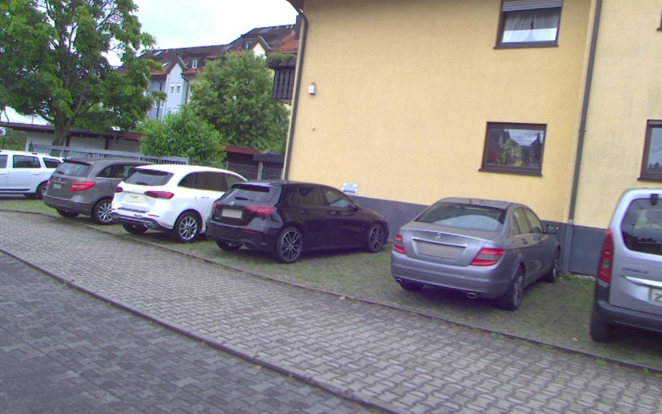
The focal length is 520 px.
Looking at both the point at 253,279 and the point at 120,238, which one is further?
the point at 120,238

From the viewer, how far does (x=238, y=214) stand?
9431mm

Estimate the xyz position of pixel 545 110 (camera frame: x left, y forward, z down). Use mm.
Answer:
(-4820, 11398, -2068)

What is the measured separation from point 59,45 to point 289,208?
2039 centimetres

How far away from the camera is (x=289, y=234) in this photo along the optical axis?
9611 mm

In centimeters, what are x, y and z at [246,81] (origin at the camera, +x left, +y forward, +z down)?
(614, 3895, -890)

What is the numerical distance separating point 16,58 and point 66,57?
1.92m

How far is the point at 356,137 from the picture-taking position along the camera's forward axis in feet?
46.8

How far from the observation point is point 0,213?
1397 centimetres

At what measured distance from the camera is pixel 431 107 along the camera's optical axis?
1303 centimetres

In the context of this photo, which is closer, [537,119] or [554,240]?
[554,240]

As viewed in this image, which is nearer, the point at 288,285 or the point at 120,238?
the point at 288,285

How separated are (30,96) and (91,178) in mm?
13374

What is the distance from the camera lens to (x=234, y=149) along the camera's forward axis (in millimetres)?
32338

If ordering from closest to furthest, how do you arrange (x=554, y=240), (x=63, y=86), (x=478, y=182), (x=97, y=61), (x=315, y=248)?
(x=554, y=240) → (x=315, y=248) → (x=478, y=182) → (x=63, y=86) → (x=97, y=61)

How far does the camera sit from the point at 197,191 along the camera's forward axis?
442 inches

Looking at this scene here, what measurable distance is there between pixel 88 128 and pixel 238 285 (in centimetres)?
1972

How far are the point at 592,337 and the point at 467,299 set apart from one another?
1908mm

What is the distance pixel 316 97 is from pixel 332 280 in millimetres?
7882

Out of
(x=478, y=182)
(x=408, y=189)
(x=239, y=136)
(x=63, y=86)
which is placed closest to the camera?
(x=478, y=182)

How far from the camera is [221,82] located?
39052 mm

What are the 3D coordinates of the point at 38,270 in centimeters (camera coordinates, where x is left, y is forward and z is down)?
(399, 745, 84)

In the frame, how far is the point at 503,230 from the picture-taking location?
6995mm
